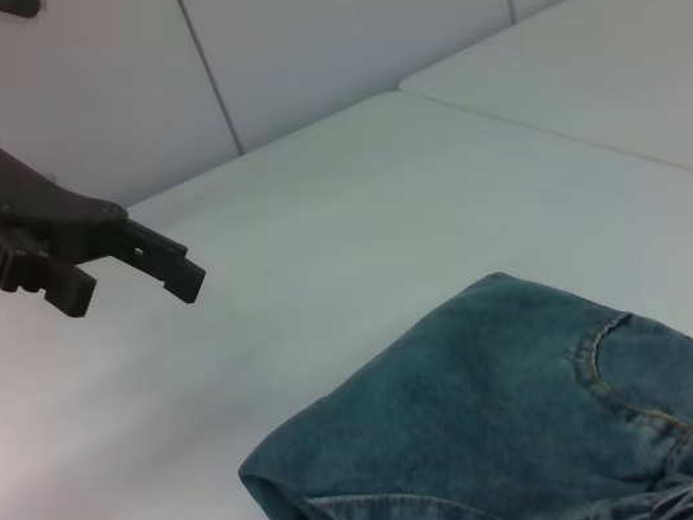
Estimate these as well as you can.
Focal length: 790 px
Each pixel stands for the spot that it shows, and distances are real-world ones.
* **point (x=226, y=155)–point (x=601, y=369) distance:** 58.2 cm.
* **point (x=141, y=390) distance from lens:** 53.5 cm.
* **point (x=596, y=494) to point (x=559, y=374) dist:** 7.8 cm.
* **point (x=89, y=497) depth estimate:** 45.6 cm.
